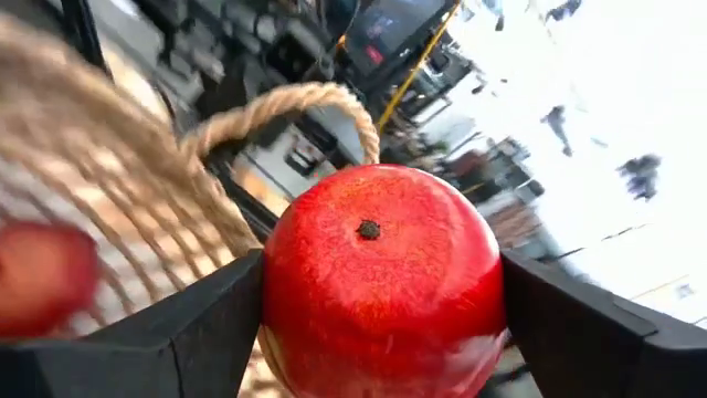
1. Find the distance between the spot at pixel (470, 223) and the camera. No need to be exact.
Roughly 10cm
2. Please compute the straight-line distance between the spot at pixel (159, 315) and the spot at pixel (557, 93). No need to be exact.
Roughly 474cm
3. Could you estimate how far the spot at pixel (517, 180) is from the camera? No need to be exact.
Roughly 441cm
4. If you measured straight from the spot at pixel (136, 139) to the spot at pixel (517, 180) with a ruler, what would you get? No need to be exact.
Roughly 474cm
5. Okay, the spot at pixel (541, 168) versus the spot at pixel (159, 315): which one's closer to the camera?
The spot at pixel (159, 315)
